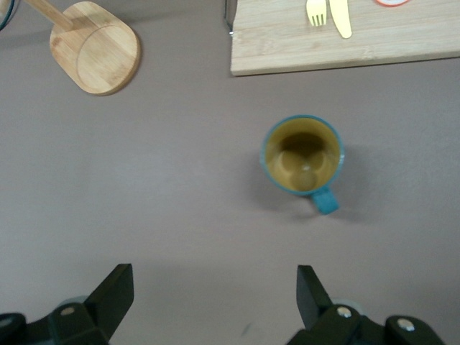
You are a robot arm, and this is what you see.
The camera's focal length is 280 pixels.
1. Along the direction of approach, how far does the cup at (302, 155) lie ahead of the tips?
In the pointing direction, the distance still to close between the jaws and the cup at (302, 155) is 0.214 metres.
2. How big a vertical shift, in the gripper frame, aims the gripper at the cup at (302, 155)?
For the arm to point straight at the cup at (302, 155), its up/down shift in the gripper's own frame is 0.070 metres up.
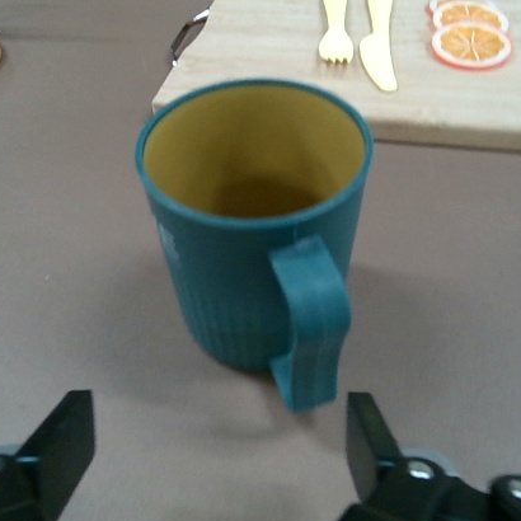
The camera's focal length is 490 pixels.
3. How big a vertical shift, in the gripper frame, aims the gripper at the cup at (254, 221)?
For the arm to point straight at the cup at (254, 221), its up/down shift in the gripper's own frame is 0.069 metres up.
